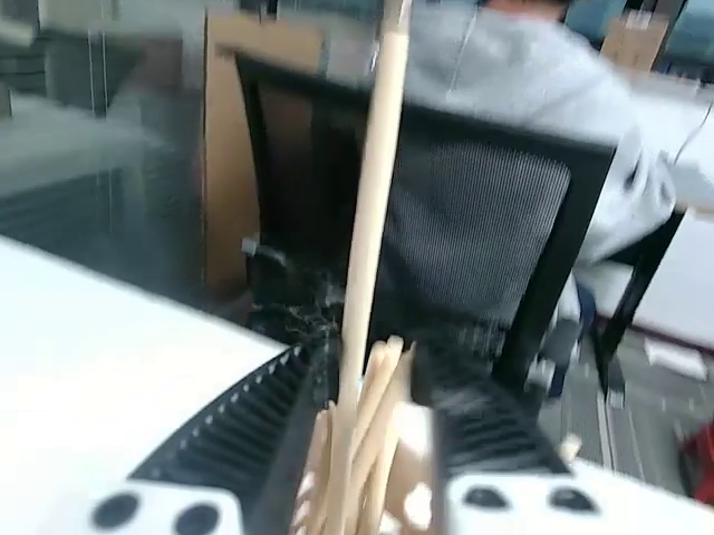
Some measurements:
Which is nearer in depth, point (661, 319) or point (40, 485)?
Point (40, 485)
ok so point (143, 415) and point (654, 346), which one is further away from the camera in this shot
Point (654, 346)
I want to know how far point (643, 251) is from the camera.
5.5 feet
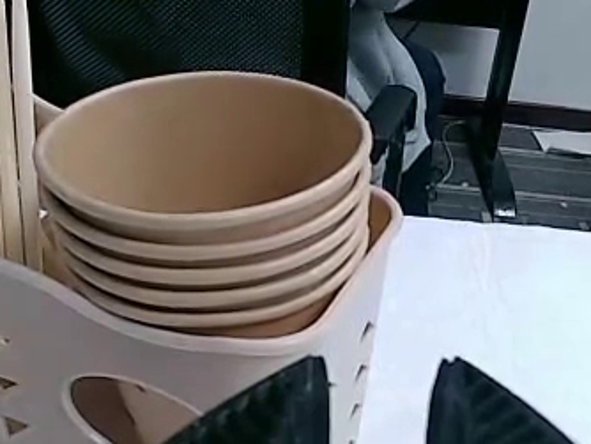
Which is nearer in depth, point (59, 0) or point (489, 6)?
Point (59, 0)
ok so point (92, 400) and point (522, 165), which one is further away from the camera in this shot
Point (522, 165)
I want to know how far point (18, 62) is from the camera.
0.8 feet
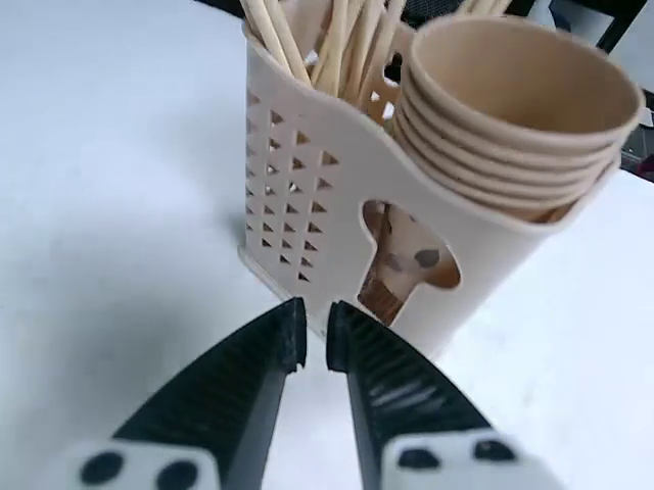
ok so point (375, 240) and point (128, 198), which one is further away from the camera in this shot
Point (128, 198)
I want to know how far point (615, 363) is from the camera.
1.0 feet
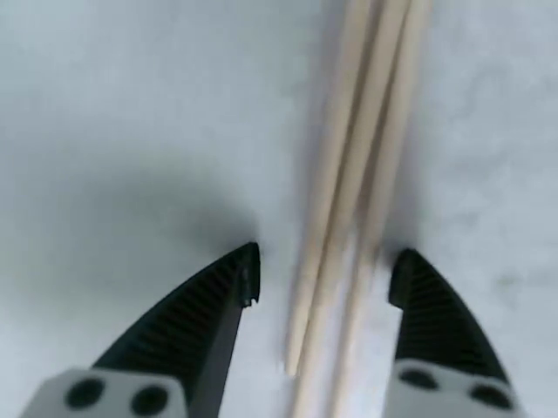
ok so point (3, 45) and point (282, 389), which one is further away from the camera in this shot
Point (282, 389)
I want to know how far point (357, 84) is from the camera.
0.4 feet
